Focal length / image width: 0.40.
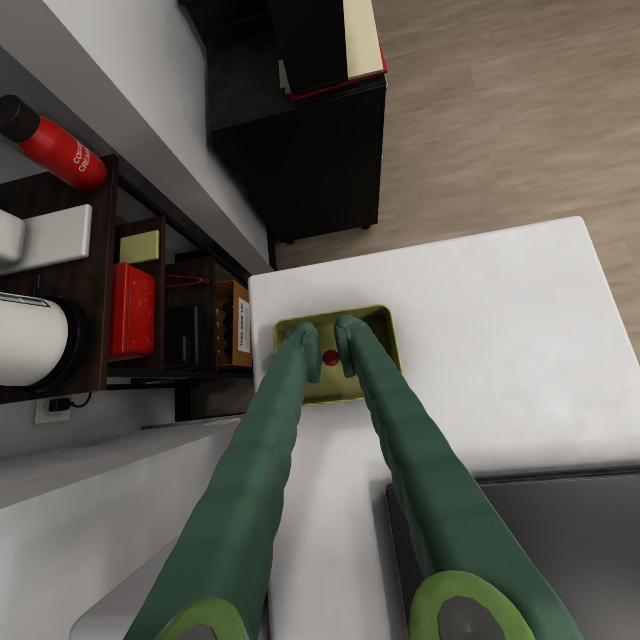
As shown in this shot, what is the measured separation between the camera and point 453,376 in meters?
0.262

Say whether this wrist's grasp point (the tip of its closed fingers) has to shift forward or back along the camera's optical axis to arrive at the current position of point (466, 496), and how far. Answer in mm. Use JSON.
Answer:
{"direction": "back", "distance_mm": 165}

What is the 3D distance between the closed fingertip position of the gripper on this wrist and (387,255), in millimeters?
128

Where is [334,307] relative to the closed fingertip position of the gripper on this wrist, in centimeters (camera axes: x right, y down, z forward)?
(0.9, -3.3, 6.3)

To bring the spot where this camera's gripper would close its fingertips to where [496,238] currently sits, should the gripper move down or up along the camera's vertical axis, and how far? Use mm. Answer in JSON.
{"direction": "up", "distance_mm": 103}

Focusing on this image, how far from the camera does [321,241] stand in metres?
1.344

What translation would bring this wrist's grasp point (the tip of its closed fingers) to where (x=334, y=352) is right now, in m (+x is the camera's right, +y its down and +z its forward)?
(0.006, 0.008, 0.006)

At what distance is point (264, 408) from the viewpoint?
0.126 meters

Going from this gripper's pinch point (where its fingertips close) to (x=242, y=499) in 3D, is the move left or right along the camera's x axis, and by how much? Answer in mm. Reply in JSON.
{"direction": "left", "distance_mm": 29}

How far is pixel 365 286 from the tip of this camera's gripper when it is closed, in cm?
9.3

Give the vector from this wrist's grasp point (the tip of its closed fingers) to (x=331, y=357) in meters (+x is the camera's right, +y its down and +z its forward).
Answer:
(0.003, 0.012, 0.004)

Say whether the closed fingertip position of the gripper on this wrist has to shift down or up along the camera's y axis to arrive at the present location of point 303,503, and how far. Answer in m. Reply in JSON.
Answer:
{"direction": "down", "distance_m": 0.152}

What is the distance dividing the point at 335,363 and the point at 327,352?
12 mm

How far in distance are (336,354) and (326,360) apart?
0.033ft

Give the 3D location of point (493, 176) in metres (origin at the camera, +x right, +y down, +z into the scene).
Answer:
(0.793, -0.656, 1.268)

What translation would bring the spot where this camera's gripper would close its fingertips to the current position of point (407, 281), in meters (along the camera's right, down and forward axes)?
(0.084, -0.060, 0.055)

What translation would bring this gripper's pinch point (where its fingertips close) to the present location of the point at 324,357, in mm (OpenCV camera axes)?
(-3, 12, 5)

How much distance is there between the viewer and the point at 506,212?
4.015 ft

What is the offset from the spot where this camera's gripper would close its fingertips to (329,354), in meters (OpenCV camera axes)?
(0.001, 0.010, 0.006)
